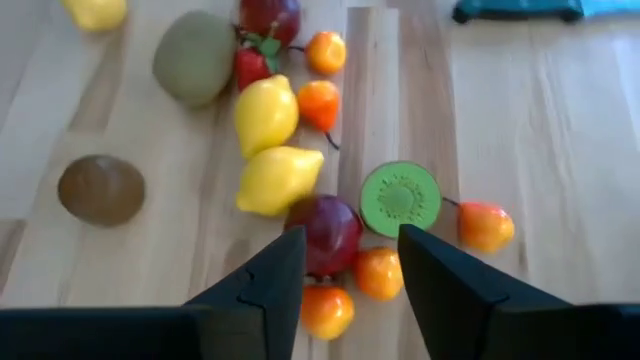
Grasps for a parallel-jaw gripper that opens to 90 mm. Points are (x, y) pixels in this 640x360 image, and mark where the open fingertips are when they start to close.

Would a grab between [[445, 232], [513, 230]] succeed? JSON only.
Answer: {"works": true}

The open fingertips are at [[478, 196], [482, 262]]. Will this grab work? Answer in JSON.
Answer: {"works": true}

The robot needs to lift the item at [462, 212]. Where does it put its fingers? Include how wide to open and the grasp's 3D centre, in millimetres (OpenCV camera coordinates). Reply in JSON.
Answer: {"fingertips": [[479, 188], [480, 272]], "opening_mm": 57, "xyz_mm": [104, 33, 218]}

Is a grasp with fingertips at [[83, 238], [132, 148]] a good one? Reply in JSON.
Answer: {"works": true}

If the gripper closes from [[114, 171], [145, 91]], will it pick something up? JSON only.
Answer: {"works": false, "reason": "finger_hits_object"}

